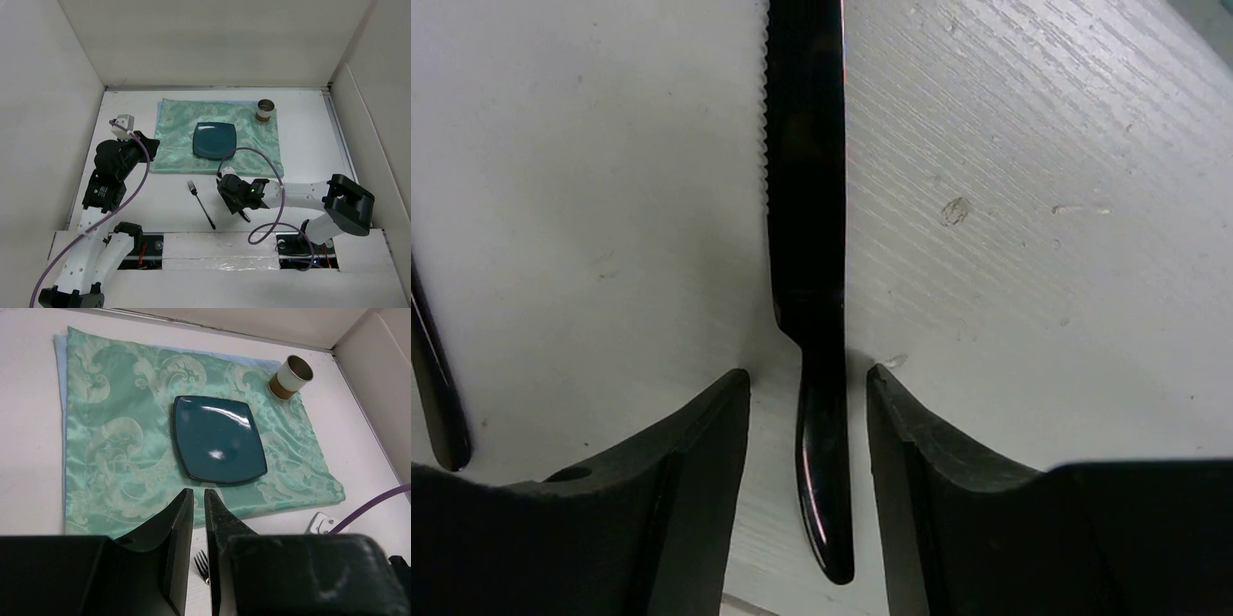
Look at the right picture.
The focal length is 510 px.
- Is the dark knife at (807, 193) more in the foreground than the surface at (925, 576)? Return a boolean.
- False
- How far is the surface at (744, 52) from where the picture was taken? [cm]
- ~12 cm
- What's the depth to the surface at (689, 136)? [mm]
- ~123 mm
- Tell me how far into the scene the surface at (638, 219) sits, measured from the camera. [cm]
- ~13 cm
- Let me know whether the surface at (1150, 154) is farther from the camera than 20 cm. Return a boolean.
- False
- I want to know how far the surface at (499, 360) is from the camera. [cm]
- ~15 cm
